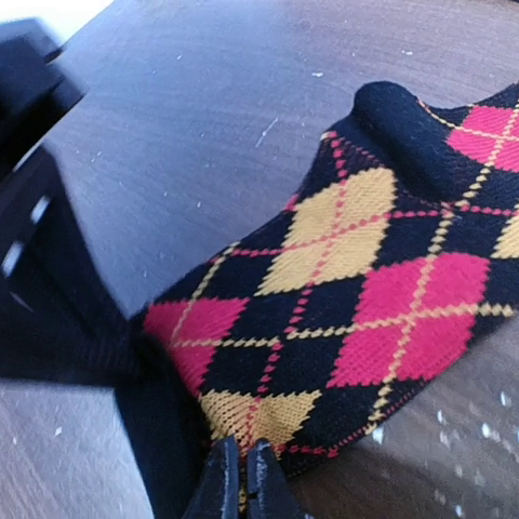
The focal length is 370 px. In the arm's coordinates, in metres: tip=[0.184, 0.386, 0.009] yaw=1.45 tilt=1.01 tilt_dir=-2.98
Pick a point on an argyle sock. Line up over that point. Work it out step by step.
Argyle sock: at (430, 218)
Where the gripper would land: (243, 453)
Gap right in the picture ≈ 0.063 m
Gap up in the picture ≈ 0.059 m
Picture right, in the arm's axes = (cos(yaw), sin(yaw)) = (cos(1.45), sin(1.45)) = (0.121, 0.993)
Picture up, in the arm's axes = (-sin(yaw), cos(yaw)) = (-0.993, 0.121)
Move = gap right × picture right + gap up × picture up = 0.063 × (0.121, 0.993) + 0.059 × (-0.993, 0.121) = (-0.051, 0.070) m
New position = tip + move = (0.184, 0.386) + (-0.051, 0.070) = (0.133, 0.456) m
Length of the move = √((-0.051)² + 0.070²) = 0.087 m
Lined up before moving (within 0.02 m)? 0.087 ≥ 0.02, so no
